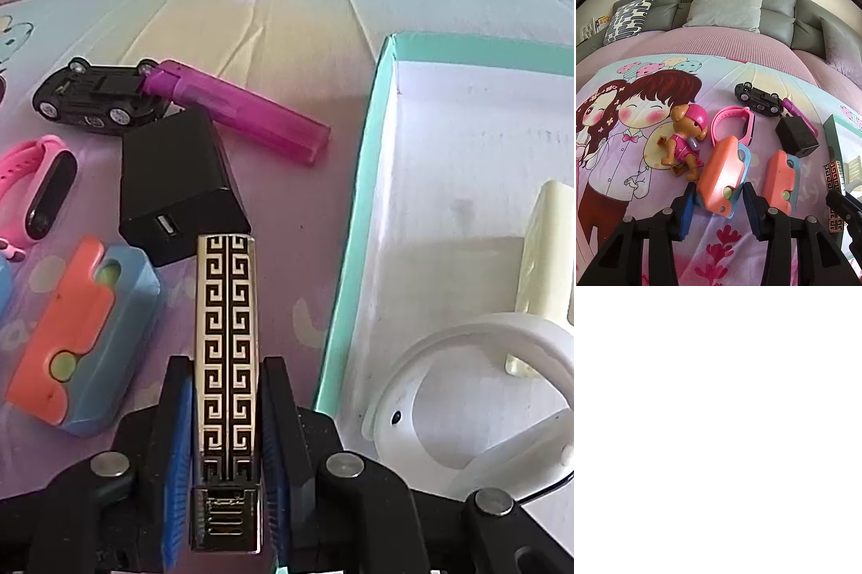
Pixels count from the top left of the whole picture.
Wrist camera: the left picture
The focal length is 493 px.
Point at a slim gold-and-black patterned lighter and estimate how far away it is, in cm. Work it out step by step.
Pixel: (228, 334)
Endpoints: (196, 393), (258, 393)
Apparent span = 258 - 196 = 62 px
Physical span ≈ 1.4 cm
Depth = focal length · physical span / apparent span = 493 · 1.4 / 62 = 11.1 cm
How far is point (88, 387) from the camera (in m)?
0.15
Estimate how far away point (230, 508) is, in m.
0.10
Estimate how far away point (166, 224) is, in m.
0.17
